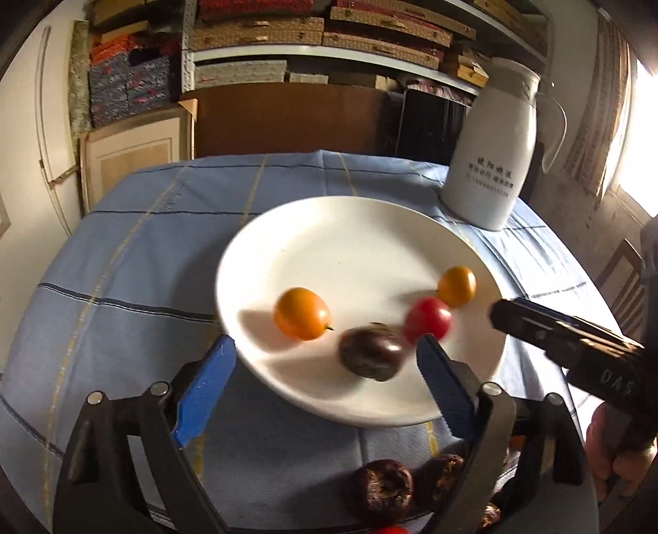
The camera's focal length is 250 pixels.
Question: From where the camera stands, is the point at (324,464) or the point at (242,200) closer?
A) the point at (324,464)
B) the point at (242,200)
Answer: A)

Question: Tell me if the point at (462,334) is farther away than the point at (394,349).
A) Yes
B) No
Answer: A)

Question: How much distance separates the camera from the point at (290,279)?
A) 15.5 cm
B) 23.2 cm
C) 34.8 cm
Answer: B)

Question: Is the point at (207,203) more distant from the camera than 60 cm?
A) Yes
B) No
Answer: B)

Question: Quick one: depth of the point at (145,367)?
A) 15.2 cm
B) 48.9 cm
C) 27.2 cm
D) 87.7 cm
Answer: A)

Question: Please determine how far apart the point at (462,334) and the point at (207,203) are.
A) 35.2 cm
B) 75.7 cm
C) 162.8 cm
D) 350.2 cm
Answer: A)

